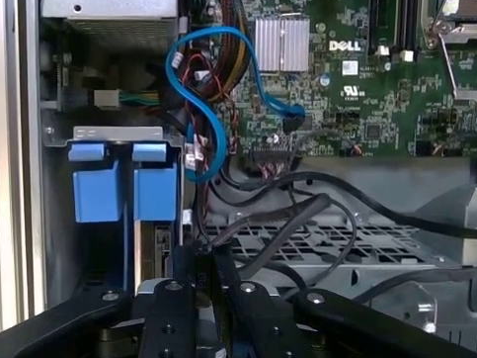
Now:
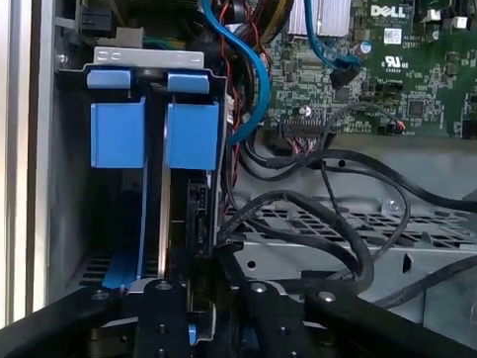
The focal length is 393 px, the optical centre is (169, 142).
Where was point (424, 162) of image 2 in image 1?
[384, 178]
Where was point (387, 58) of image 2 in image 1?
[346, 88]
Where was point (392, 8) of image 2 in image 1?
[348, 42]
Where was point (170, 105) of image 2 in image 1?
[136, 171]
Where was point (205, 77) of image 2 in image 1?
[164, 147]
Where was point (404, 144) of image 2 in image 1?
[365, 163]
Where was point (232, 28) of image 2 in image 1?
[200, 75]
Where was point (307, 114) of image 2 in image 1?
[275, 141]
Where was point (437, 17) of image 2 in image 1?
[386, 52]
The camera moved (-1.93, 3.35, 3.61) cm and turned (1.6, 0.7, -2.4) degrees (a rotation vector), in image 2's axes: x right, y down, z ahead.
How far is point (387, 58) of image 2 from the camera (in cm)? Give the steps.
Match in image 1: (346, 88)
Lens distortion: small
With the camera's turn undone = (346, 88) rotated by (-1.6, -0.7, 2.4) degrees = (342, 107)
Disparity in y = 107 - 58 = 49 px
Pixels from centre = 107 - 142 = -35 px
Depth = (focal length * move down - pixels from centre * move ahead) / disparity = (393 * 3.35 - (-35) * 3.61) / 49 = (1316.55 - (-126.35)) / 49 = 1442.9 / 49 = 29.4 cm
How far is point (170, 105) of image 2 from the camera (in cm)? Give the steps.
Match in image 1: (136, 171)
Lens distortion: small
With the camera's turn undone = (136, 171) rotated by (-1.6, -0.7, 2.4) degrees = (130, 181)
Disparity in y = 181 - 105 = 76 px
Pixels from centre = 181 - 142 = 39 px
Depth = (focal length * move down - pixels from centre * move ahead) / disparity = (393 * 3.35 - 39 * 3.61) / 76 = (1316.55 - 140.79) / 76 = 1175.76 / 76 = 15.5 cm
